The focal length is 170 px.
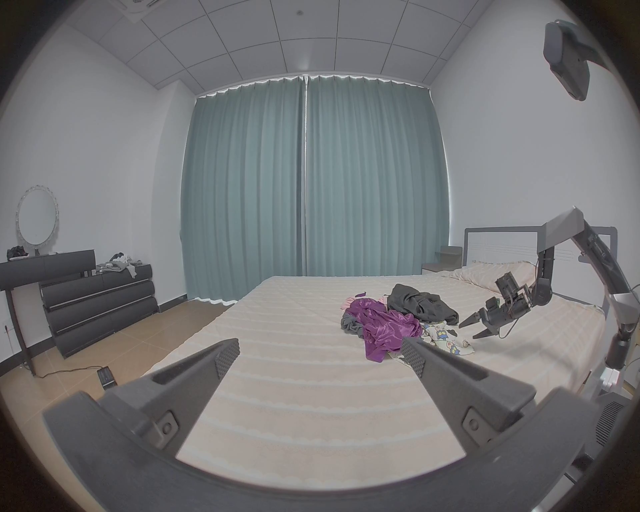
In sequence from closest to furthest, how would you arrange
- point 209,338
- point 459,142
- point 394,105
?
1. point 209,338
2. point 459,142
3. point 394,105

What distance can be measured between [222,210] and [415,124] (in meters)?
2.55

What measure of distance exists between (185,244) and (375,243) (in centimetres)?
226.2

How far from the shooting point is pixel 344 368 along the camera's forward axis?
405mm

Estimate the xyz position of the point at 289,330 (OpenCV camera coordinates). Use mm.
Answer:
(-111, 279, 614)

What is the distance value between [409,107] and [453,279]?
2113mm

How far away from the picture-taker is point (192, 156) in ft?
5.58

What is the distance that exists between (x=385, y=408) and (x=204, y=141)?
109.00 inches

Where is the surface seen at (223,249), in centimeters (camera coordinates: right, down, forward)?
(-110.0, -8.0, 184.5)

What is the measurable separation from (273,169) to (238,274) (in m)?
1.25

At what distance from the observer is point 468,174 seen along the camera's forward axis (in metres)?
1.33

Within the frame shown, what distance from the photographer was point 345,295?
1006mm

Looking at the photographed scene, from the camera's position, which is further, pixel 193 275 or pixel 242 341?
pixel 193 275

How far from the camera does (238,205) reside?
1782 millimetres

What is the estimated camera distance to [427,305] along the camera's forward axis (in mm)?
570

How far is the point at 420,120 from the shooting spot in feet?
5.29

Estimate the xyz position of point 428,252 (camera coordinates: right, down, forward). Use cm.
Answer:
(131.5, -4.7, 185.1)

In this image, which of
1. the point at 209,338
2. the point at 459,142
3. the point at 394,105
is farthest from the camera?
the point at 394,105

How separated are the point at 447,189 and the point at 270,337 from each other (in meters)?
2.33

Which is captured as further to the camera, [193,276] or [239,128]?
[193,276]

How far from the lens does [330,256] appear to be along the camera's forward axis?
181.3cm

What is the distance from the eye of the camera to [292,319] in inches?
27.50

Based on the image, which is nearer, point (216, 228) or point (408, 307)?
point (408, 307)
